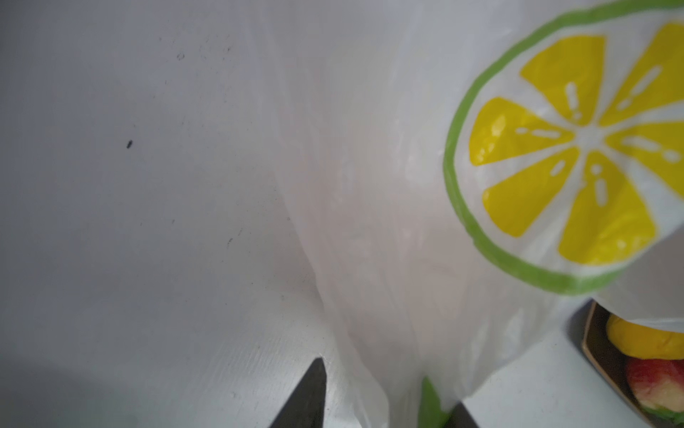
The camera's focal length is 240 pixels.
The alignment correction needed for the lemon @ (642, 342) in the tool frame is 283 mm right and 114 mm down.
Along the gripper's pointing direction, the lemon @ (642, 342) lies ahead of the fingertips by 104 mm.
